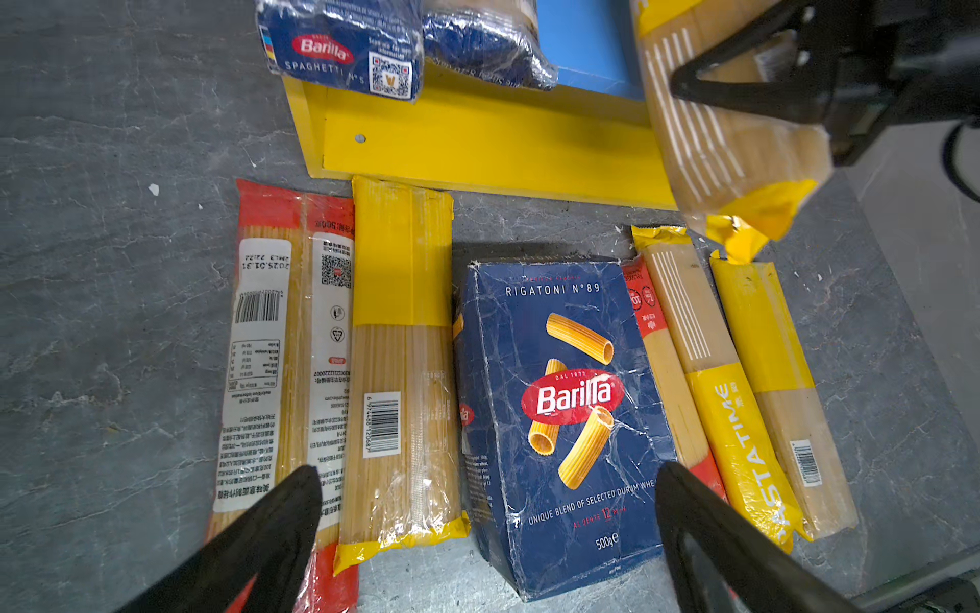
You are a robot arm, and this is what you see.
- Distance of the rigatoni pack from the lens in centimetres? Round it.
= 24
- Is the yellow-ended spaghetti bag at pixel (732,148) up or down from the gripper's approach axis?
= up
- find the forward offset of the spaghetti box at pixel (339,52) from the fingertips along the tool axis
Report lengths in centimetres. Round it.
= 12
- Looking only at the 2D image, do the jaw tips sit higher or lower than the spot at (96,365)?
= lower
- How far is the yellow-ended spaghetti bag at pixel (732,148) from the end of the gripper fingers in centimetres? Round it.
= 22
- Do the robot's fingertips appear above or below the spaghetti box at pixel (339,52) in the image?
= below
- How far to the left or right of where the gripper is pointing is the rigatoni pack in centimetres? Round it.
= right: 5
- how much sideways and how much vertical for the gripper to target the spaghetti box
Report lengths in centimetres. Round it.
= left: 7, then up: 11
